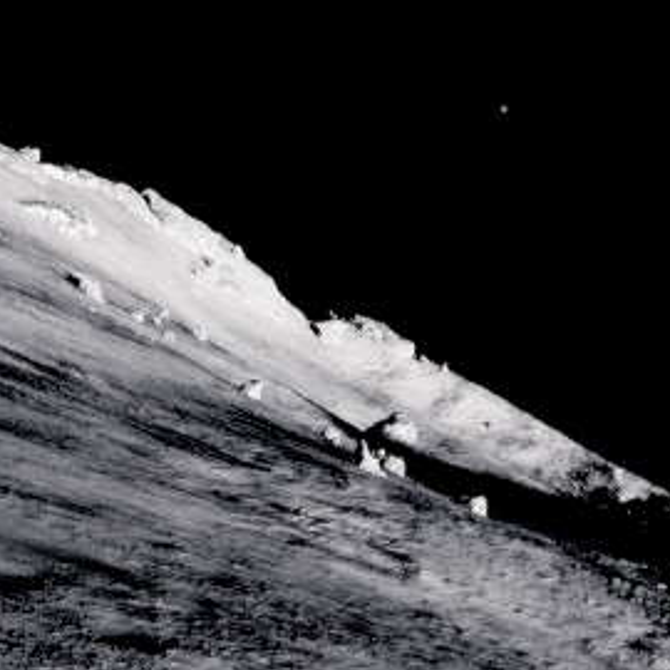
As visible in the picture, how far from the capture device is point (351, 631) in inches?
421

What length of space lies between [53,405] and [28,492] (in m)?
8.89

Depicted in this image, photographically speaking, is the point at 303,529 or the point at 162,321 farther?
the point at 162,321

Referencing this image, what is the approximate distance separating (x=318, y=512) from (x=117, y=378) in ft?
40.1

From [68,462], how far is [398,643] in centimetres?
619

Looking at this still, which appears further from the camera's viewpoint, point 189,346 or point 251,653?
point 189,346

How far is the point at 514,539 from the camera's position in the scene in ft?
99.8

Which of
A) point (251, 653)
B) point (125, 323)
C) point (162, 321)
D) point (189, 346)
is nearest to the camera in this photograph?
point (251, 653)

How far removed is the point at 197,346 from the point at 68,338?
41.7m

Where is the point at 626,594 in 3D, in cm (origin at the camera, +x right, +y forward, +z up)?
(1101, 2801, -984)

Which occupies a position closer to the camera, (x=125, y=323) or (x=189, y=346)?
(x=125, y=323)

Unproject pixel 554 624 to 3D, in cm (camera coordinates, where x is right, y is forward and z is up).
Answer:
(620, 2101, -818)

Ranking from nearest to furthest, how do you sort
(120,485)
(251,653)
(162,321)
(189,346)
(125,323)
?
1. (251,653)
2. (120,485)
3. (125,323)
4. (189,346)
5. (162,321)

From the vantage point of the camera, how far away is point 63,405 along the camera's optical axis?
1939 centimetres

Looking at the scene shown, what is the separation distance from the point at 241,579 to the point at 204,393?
2983cm

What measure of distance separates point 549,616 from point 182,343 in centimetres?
5502

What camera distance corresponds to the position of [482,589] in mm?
21211

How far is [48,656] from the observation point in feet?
18.1

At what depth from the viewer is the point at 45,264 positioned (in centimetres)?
7263

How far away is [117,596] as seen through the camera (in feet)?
25.0

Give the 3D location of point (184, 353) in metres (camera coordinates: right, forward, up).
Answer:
(-11.54, 64.50, -1.96)

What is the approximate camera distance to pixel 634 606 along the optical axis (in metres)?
26.4

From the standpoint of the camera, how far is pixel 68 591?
7.12 metres
